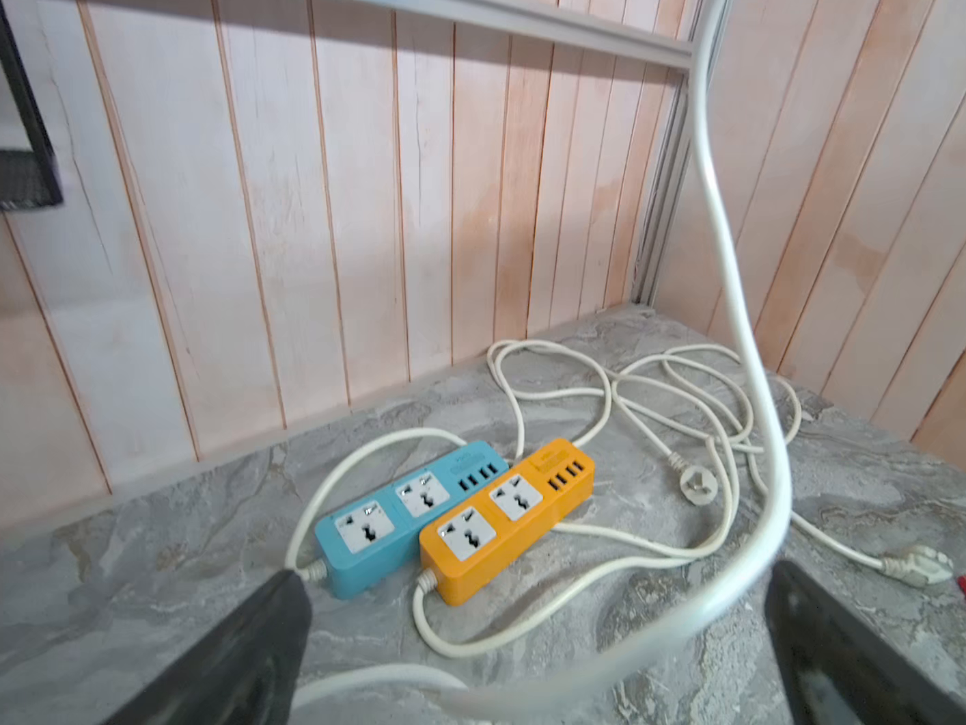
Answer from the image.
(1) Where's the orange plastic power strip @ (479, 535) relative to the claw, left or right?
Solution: left
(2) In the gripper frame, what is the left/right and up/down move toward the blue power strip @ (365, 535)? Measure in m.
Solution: left by 0.129 metres, down by 0.199 metres
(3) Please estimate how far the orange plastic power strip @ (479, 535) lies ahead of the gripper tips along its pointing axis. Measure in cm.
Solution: 18.1 centimetres
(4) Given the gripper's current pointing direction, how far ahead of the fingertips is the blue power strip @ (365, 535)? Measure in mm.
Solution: 179 millimetres
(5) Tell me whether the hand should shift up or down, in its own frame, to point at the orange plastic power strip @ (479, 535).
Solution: down
